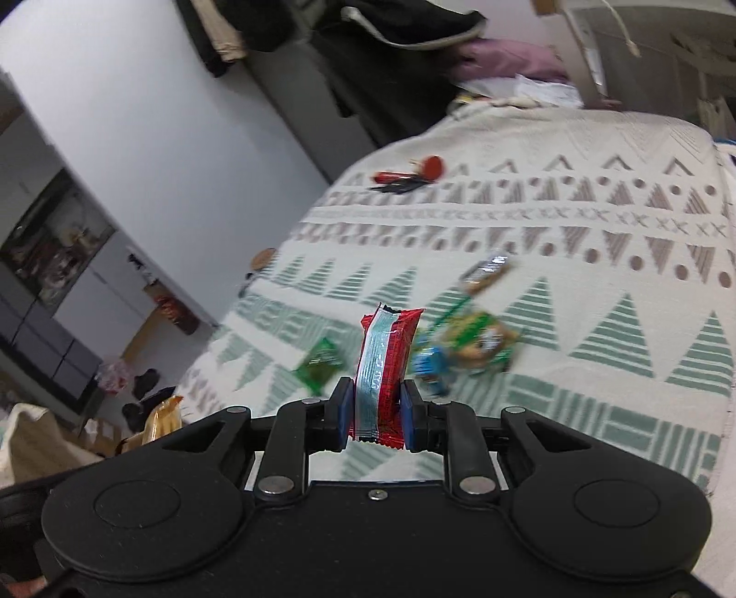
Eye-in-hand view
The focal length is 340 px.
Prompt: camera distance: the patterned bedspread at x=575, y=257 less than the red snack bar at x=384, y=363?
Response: no

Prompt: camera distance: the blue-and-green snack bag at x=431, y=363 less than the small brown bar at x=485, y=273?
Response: yes

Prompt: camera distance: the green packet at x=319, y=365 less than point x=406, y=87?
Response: yes

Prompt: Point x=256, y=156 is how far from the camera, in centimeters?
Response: 146.2 cm

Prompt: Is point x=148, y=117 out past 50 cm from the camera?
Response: yes

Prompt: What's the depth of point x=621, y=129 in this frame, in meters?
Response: 0.346 m

